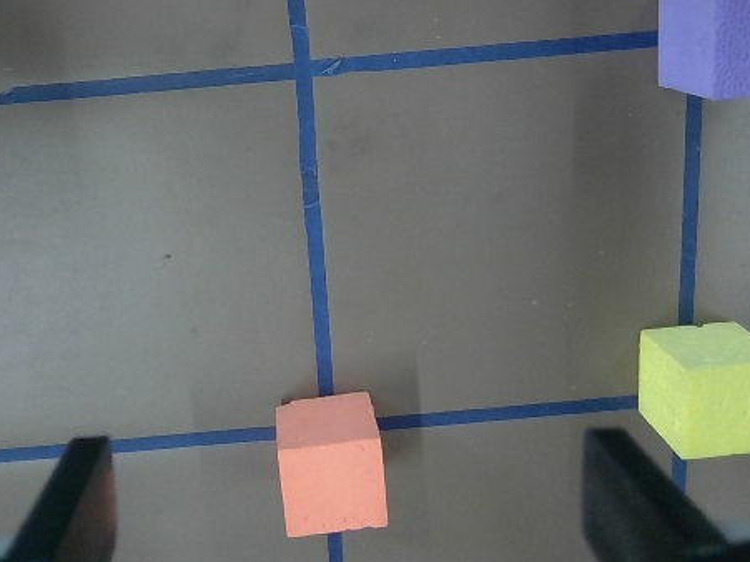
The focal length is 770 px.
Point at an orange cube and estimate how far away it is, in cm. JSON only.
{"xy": [328, 441], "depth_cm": 45.3}
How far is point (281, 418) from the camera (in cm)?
48.6
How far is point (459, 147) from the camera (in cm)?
47.1
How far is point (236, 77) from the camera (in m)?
0.460
